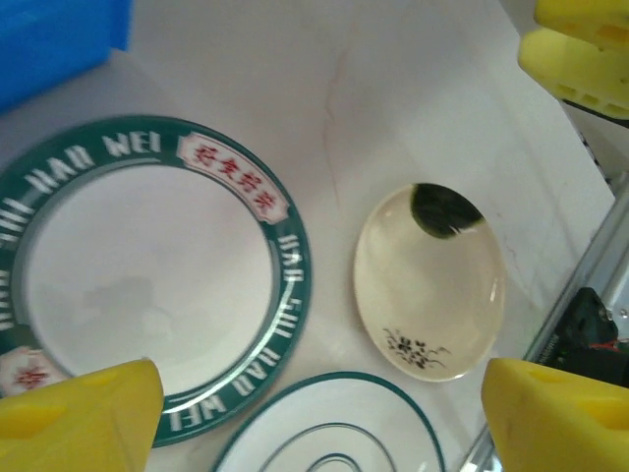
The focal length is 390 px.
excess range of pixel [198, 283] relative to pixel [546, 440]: 16.3 centimeters.
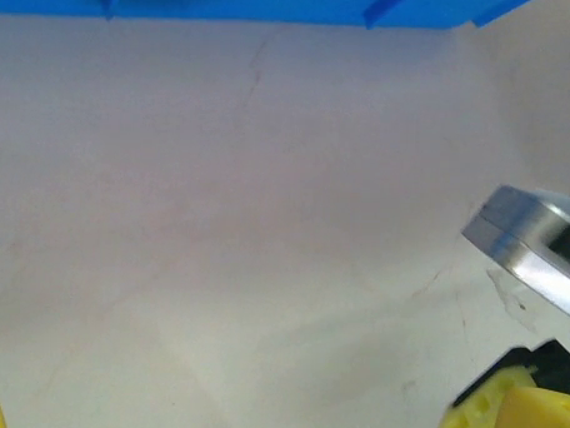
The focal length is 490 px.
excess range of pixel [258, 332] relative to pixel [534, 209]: 8.5 centimeters.
